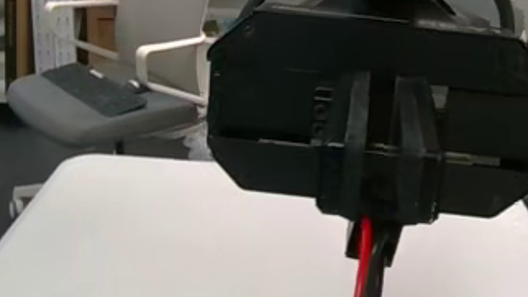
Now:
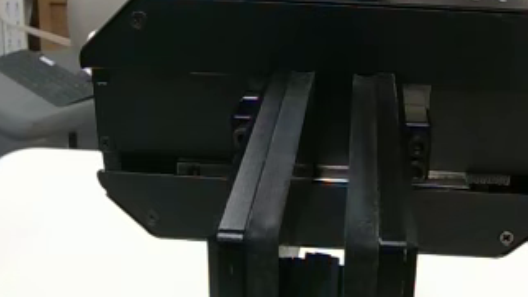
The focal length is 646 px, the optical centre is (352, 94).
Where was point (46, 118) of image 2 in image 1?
[96, 128]
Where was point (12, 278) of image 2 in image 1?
[77, 269]
